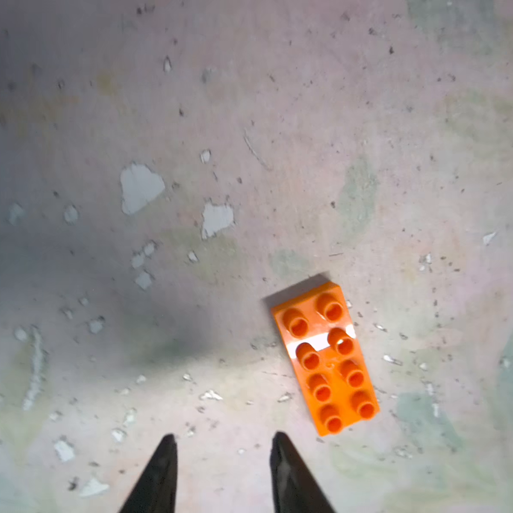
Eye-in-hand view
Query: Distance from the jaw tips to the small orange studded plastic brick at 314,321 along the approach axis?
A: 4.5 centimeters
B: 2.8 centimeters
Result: A
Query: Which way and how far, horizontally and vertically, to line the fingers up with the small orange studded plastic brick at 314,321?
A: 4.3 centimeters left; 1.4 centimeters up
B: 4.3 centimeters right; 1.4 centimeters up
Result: B
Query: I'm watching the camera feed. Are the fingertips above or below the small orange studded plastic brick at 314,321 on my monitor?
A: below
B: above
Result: A
